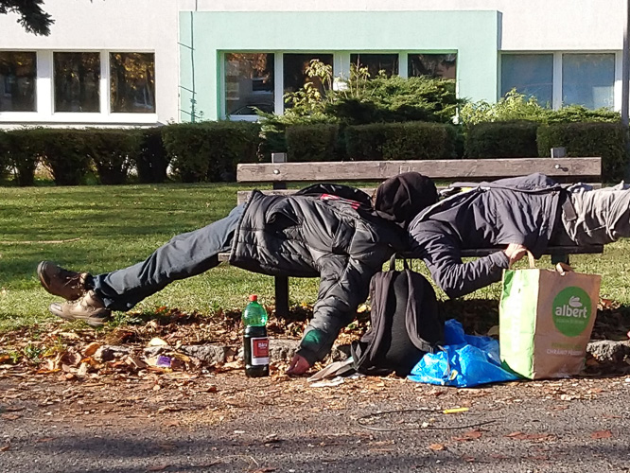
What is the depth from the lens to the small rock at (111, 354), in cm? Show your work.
Opposite edges: (93, 354), (129, 352)
True size across the view ≈ 19.5 cm
Size in the image = √((129 − 93)² + (354 − 352)²) = 36 px
Focal length ≈ 1090 px
Distance from the camera = focal length × true size ÷ size in the image = 1090 × 19.5 ÷ 36 = 590.4 cm
